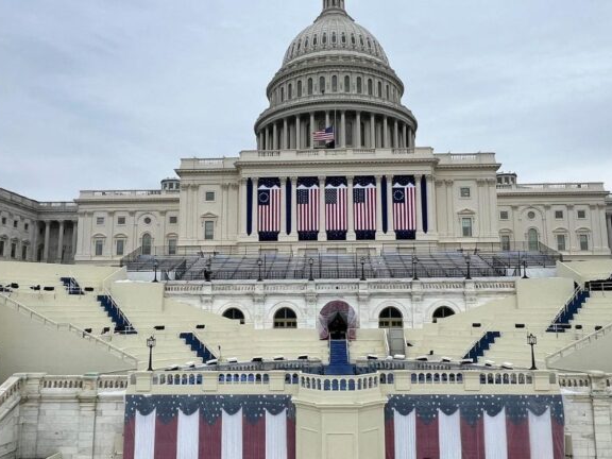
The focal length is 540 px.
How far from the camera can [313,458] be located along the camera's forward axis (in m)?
19.3

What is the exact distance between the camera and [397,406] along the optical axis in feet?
68.4

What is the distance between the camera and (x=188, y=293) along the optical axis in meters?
44.0

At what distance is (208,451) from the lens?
21.5 metres

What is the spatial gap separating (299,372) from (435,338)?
64.0ft

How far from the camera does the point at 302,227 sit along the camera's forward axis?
225 feet

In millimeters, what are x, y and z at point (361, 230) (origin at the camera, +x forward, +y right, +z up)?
(68091, 7123, -66)

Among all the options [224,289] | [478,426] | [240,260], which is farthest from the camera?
[240,260]

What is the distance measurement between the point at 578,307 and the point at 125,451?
95.4ft

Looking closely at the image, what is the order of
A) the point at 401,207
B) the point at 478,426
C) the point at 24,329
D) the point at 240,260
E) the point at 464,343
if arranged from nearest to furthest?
the point at 478,426 → the point at 24,329 → the point at 464,343 → the point at 240,260 → the point at 401,207

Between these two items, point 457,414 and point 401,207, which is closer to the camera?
point 457,414

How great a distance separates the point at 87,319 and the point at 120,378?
1236cm

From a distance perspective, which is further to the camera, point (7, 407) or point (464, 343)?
point (464, 343)

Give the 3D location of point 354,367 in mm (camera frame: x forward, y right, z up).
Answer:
(28672, 2599, -7371)

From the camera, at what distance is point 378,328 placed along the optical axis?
135 ft

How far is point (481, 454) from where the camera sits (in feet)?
67.9

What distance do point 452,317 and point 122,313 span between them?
23.8m

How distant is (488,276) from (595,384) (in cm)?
2386

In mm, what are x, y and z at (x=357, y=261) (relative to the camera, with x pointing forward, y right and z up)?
(54371, 5254, -3291)

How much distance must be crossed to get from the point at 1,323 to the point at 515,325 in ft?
99.3

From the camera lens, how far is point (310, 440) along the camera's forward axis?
63.9ft

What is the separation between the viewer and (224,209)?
2860 inches

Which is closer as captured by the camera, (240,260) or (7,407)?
(7,407)
